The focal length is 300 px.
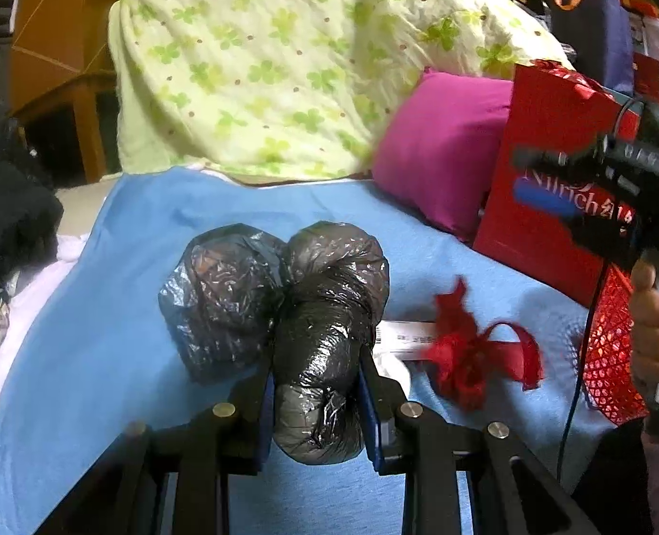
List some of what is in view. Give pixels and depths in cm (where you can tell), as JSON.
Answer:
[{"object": "red cloth", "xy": [472, 358]}, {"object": "blue sheet", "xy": [122, 334], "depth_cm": 29.1}, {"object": "black trash bag", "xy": [330, 349], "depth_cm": 10.1}]

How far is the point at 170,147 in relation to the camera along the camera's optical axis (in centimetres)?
84.3

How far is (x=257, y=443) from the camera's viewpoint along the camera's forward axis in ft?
0.21

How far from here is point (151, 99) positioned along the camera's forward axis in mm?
712

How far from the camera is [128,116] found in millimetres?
757

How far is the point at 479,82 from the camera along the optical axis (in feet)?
1.55

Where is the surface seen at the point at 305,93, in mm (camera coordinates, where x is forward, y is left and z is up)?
(855, 73, 583)

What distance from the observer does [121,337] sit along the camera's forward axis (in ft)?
0.94

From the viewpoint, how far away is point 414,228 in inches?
20.83

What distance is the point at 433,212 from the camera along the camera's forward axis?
52.7cm

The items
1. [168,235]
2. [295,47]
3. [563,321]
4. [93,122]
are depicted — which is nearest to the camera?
[563,321]

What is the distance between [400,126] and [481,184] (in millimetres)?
254

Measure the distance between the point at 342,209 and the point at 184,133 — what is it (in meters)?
0.59

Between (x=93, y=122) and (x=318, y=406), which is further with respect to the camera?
(x=93, y=122)

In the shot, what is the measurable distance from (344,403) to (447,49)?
2.749 ft

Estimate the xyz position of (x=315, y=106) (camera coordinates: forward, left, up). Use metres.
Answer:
(0.866, 0.039, 0.529)

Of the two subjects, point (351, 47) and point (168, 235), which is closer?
point (168, 235)

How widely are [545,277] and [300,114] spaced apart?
0.82 metres
